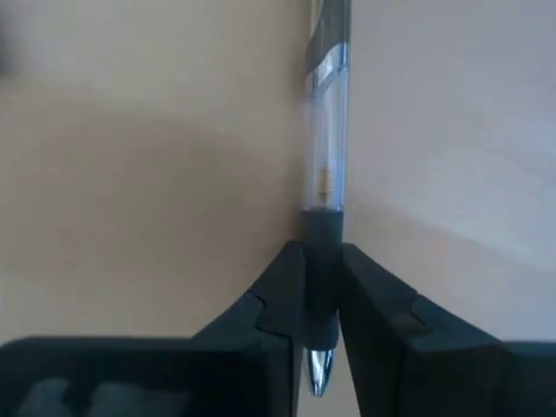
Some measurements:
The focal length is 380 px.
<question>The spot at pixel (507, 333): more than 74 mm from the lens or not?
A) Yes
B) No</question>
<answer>A</answer>
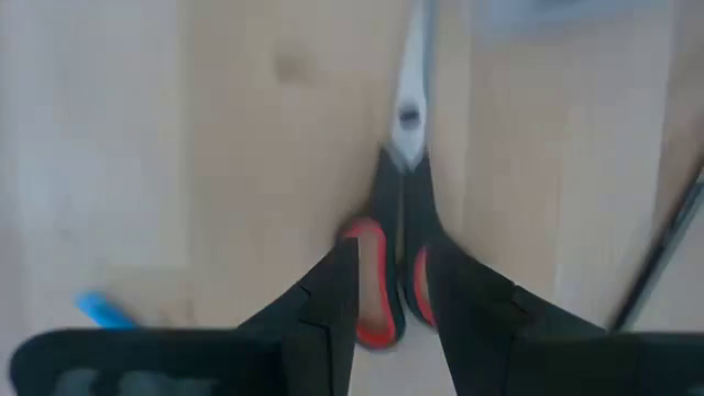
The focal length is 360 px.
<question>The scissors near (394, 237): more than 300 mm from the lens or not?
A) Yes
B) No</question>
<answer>B</answer>
